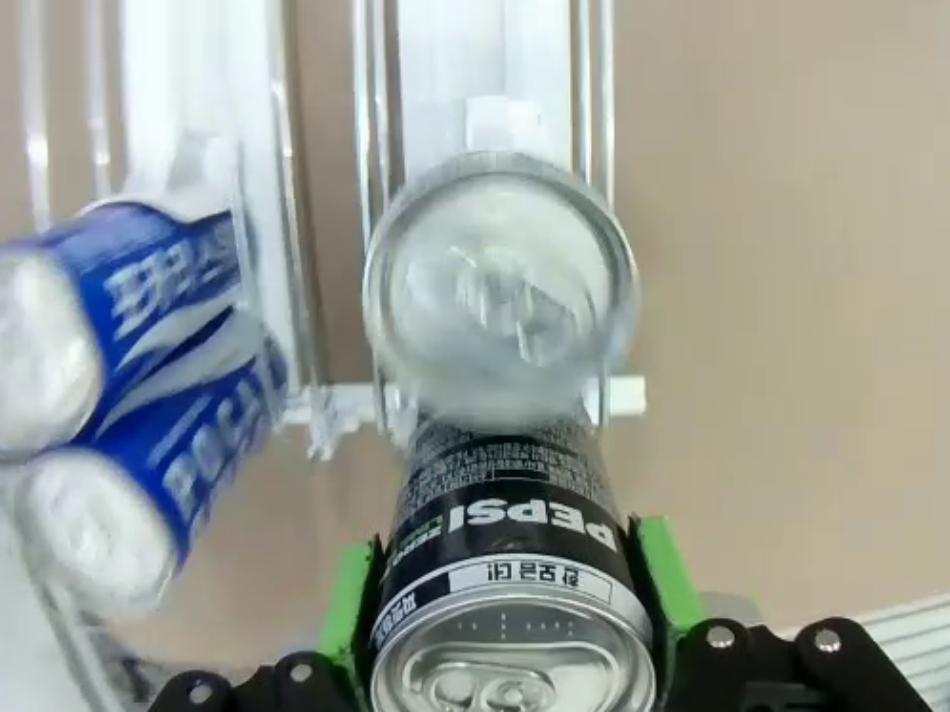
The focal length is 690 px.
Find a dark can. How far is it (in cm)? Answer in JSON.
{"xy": [512, 669], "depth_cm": 10.9}
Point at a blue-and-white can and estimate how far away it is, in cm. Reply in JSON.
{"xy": [60, 317], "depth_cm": 13.8}
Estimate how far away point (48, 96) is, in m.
0.24
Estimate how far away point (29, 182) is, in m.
0.26
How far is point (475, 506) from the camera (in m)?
0.13
